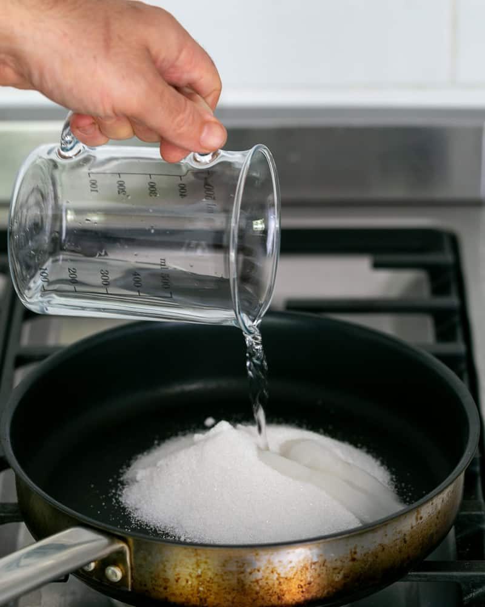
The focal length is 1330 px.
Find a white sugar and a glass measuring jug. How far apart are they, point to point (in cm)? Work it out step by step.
White sugar: pixel (255, 487), depth ≈ 63.6 cm
Glass measuring jug: pixel (145, 232), depth ≈ 65.1 cm
Gap in the image plane ≈ 13.3 cm
Depth gap = 65.1 − 63.6 = 1.5 cm
Total distance = √(gap in the image plane² + depth gap²) = √(13.3² + 1.5²) = 13.4 cm
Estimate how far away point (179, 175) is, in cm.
65.4
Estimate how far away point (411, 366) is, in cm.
70.9
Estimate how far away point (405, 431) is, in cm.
71.8
